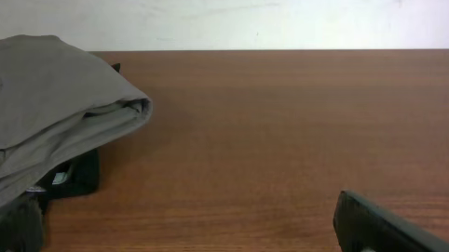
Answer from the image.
Q1. The fabric seen at (8,104): how far in front of the fingers, along the direction the hand points?
A1. 8.0 inches

Q2. Side offset from my fingertips to the fabric seen at (8,104)?
A2. Left by 7.3 inches

